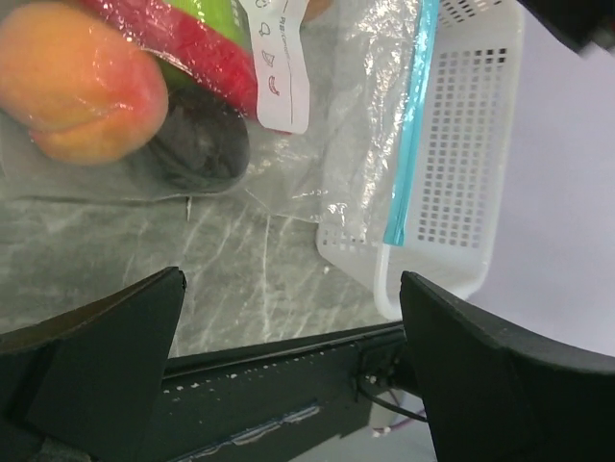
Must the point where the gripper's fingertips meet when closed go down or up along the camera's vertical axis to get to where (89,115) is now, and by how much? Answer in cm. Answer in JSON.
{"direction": "up", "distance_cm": 7.0}

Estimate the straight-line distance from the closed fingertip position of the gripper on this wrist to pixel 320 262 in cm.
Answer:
25.0

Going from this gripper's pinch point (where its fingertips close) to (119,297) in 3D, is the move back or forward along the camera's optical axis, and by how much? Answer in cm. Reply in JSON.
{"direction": "back", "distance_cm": 4.3}

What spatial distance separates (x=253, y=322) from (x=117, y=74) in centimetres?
23.6

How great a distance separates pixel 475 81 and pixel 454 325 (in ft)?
1.547

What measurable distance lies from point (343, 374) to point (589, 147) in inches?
22.77

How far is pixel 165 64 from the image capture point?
177mm

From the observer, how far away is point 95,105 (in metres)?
0.165

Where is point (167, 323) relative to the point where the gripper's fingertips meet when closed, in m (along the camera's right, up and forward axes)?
(-0.043, -0.014, -0.018)

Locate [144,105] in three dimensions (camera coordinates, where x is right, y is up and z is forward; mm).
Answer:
(-76, 60, 176)

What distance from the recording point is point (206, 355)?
311 mm

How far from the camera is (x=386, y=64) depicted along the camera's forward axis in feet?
0.865

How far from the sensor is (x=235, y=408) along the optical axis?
1.112 ft

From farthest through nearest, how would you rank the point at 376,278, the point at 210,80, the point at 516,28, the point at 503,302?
the point at 503,302 > the point at 516,28 > the point at 376,278 > the point at 210,80

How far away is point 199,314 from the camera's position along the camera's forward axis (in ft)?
0.985

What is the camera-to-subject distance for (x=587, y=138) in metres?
0.645

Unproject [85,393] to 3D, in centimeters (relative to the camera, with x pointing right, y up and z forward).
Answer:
(-5.0, -3.6, 8.4)

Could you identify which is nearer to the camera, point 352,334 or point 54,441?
point 54,441

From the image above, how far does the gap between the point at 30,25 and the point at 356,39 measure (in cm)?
18.6

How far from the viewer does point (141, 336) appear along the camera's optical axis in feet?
0.363

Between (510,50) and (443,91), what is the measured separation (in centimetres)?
8.6

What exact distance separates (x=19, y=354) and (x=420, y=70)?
271 mm

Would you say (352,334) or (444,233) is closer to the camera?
(352,334)

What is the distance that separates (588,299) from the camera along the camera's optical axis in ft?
2.077

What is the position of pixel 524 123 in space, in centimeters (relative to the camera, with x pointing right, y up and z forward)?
(41.8, 21.0, 71.4)

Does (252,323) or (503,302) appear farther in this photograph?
(503,302)

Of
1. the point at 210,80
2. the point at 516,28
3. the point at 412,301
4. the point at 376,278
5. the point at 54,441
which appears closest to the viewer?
the point at 54,441
